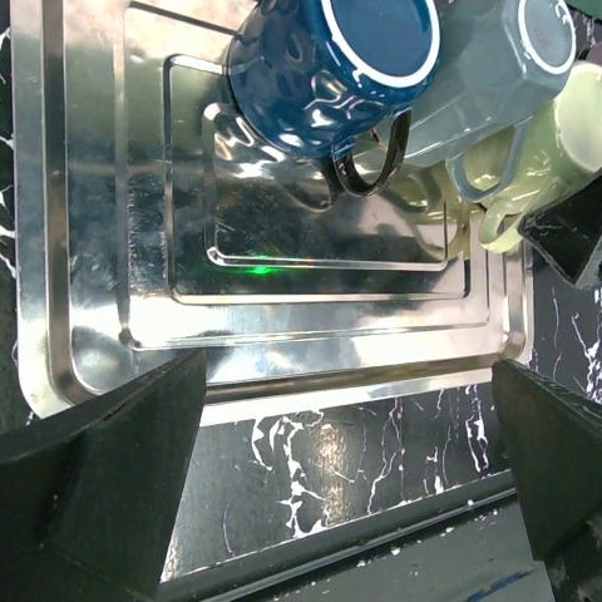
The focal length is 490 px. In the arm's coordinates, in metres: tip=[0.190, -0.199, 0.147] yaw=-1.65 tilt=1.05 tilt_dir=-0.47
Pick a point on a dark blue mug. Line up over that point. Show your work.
Dark blue mug: at (332, 57)
Spot straight below the gripper: (209, 352)
Error right in the picture ≈ 0.023 m
Error up in the picture ≈ 0.132 m
Picture right, in the arm's axes = (cos(yaw), sin(yaw)) = (cos(-1.65), sin(-1.65)) = (-0.079, -0.997)
Picture up, in the arm's axes = (-sin(yaw), cos(yaw)) = (0.997, -0.079)
Move = error right · picture right + error up · picture up = 0.023 · (-0.079, -0.997) + 0.132 · (0.997, -0.079) = (0.130, -0.033) m
Goal = tip + move = (0.190, -0.199) + (0.130, -0.033) = (0.320, -0.232) m
Length of the move = √(0.130² + (-0.033)²) = 0.134 m
Lined up before the move (within 0.02 m)? 0.134 ≥ 0.02, so no
